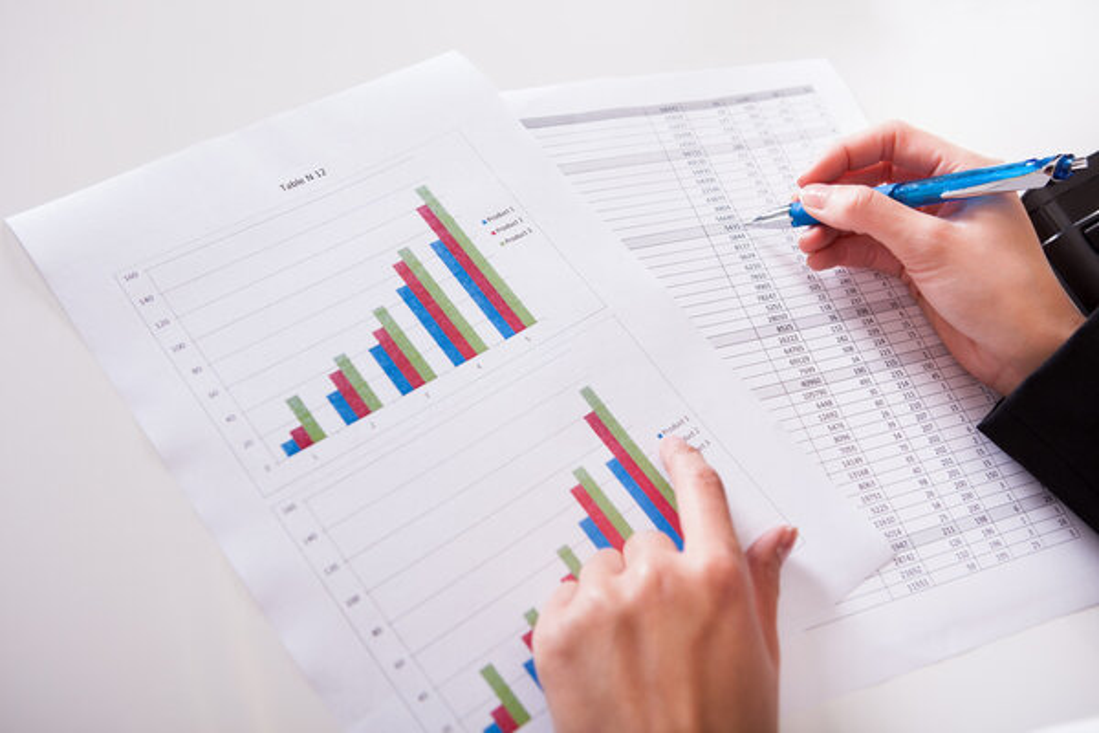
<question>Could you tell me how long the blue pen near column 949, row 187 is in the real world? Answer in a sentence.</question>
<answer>At its longest, the blue pen near column 949, row 187 measures roughly 5.4in.</answer>
